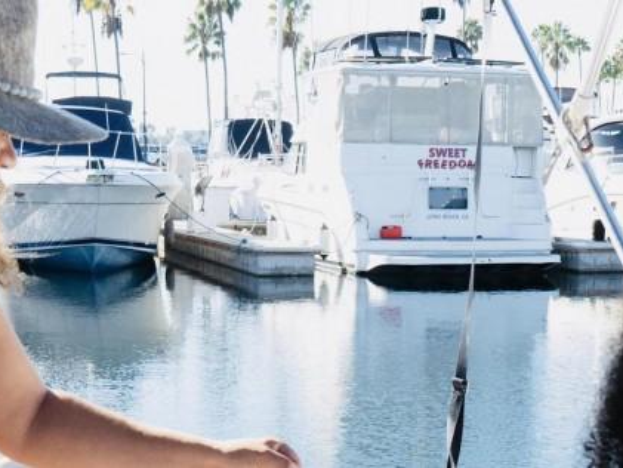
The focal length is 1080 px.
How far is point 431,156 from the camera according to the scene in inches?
556

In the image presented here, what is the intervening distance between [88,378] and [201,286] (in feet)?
18.5

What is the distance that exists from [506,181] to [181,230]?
6.16 meters

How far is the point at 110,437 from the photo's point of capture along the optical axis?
1537mm

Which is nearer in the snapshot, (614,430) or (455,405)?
(614,430)

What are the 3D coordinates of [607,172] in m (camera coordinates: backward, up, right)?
(-16.81, 0.97, 4.68)

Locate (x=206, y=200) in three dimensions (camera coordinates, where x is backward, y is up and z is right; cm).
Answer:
(-2186, 67, -212)

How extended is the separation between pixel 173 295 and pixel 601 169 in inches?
289

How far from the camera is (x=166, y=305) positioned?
12980 millimetres

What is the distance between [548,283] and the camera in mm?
14403

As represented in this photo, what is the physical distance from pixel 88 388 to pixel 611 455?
8205 mm

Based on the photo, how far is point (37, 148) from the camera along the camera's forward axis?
1523cm

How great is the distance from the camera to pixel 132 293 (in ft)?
45.9

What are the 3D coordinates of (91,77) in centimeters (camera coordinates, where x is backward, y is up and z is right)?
(-1886, 271, -382)

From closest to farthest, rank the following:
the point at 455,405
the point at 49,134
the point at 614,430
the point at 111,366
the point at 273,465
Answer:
the point at 614,430
the point at 49,134
the point at 273,465
the point at 455,405
the point at 111,366

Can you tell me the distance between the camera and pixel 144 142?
18.2 m

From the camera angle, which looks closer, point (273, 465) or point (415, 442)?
point (273, 465)

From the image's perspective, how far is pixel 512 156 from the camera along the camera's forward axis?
1438cm

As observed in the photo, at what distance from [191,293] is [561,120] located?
1190 cm

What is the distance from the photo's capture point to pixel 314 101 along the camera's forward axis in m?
15.4

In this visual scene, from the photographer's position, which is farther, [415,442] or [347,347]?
[347,347]

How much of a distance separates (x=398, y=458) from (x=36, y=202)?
353 inches

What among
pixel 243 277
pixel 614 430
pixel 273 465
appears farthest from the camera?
pixel 243 277
